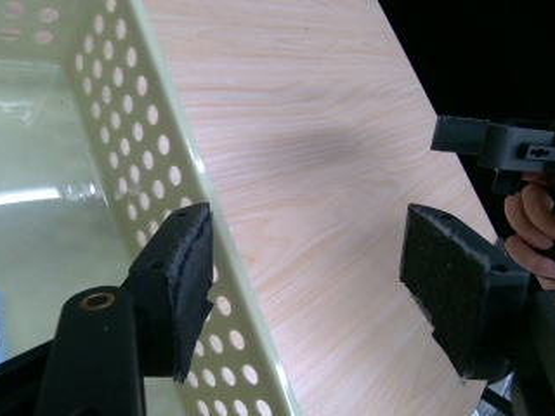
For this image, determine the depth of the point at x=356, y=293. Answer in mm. 319 mm, roughly.
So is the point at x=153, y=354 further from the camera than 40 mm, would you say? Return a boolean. true
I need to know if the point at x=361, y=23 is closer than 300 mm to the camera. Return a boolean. false
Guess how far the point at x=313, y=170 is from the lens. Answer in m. 0.340 m.
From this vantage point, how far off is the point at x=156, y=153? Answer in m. Around 0.173 m.
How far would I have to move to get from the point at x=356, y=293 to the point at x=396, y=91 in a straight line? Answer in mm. Roughly 321 mm in a straight line.
